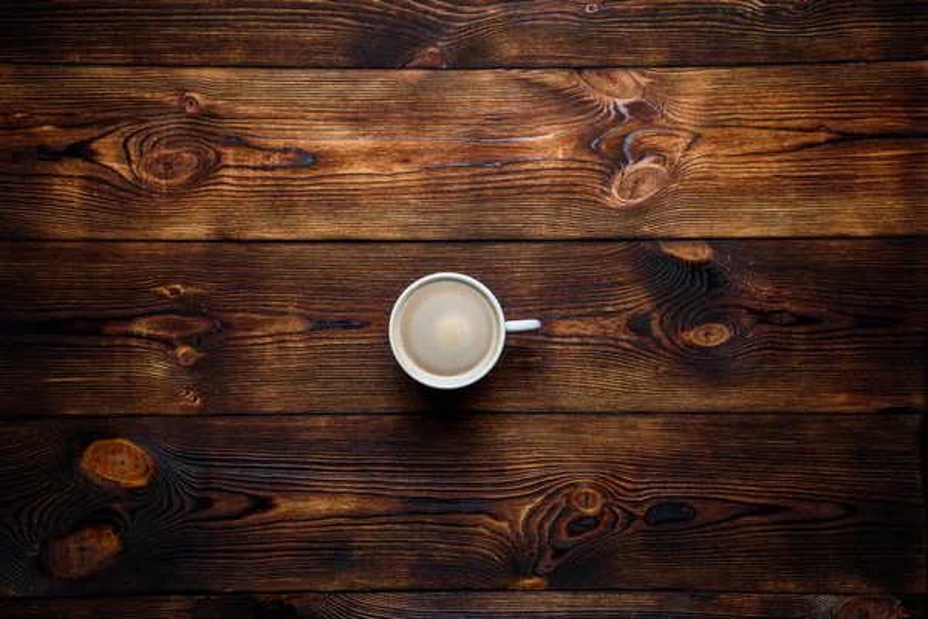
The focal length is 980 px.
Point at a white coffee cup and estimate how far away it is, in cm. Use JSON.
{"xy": [483, 362], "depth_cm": 72.7}
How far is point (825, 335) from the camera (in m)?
0.768
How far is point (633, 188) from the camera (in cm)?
77.2
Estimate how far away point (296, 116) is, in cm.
77.5
